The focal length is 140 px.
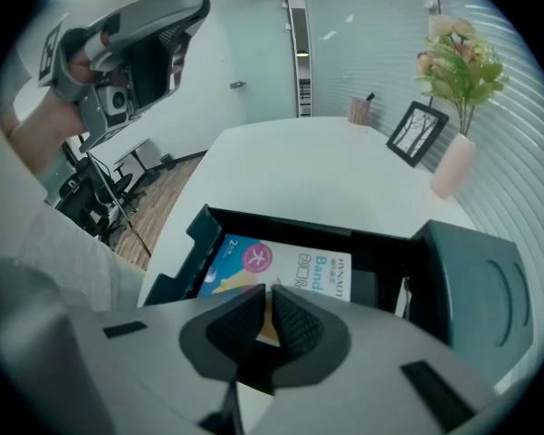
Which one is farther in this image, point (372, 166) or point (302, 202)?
point (372, 166)

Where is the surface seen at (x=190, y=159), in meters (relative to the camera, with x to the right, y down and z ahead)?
(-1.551, -1.113, 2.253)

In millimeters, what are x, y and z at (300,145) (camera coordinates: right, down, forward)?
(75, -191, 334)

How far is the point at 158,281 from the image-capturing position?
0.100 metres

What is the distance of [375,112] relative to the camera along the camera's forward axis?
0.379 meters

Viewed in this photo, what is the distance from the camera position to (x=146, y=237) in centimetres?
125.5

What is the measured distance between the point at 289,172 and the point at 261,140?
8.38 inches

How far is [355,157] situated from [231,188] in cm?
28.6

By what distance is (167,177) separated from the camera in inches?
80.90

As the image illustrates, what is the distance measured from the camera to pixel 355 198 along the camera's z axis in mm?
198

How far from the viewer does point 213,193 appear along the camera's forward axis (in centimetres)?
25.3

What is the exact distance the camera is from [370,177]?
0.739ft

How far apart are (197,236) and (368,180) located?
0.955ft

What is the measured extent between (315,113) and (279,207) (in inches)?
49.83

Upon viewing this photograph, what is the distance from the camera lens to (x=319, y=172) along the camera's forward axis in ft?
0.821

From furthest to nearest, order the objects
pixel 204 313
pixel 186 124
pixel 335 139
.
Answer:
1. pixel 186 124
2. pixel 335 139
3. pixel 204 313
